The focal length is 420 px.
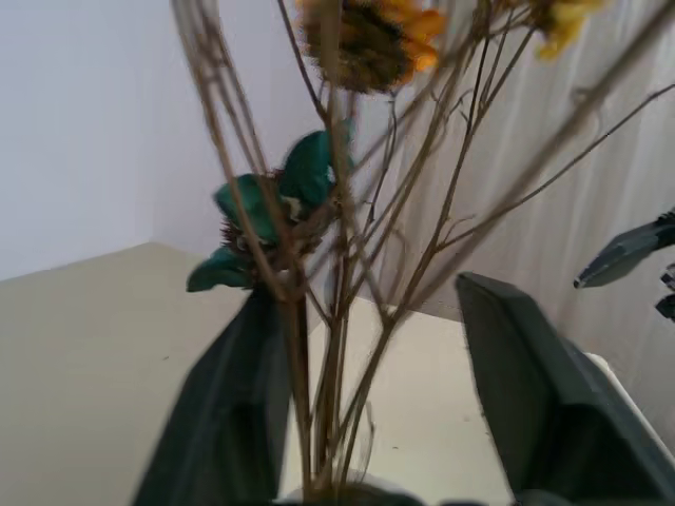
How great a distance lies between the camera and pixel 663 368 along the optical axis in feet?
3.081

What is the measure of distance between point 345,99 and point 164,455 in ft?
0.276

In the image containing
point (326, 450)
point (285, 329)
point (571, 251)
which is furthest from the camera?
point (571, 251)

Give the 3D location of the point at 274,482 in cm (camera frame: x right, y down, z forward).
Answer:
(-1.2, 4.3, 7.7)

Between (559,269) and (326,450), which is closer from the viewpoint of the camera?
(326,450)

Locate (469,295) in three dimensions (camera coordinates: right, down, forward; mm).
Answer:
(30, 9, 94)

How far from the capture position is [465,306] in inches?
3.80

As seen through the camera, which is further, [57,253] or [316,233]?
[57,253]

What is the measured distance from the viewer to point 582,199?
3.205 ft

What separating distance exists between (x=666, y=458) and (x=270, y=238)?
0.081m

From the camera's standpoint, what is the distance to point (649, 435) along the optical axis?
6.5 cm

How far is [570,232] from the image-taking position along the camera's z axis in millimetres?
997

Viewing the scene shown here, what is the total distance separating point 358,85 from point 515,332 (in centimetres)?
6.8

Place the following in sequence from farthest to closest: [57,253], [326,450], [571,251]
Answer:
[571,251], [57,253], [326,450]

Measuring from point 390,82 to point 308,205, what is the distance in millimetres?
38

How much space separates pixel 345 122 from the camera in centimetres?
10.1

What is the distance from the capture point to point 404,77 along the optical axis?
10.5 cm

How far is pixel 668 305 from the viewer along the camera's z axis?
261mm

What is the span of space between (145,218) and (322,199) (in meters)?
0.774

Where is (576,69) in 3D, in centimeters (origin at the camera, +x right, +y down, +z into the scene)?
(55.7, -43.4, 95.4)

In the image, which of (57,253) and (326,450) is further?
(57,253)

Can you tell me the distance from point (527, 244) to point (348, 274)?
1.036m

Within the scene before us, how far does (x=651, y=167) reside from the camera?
91.2 centimetres
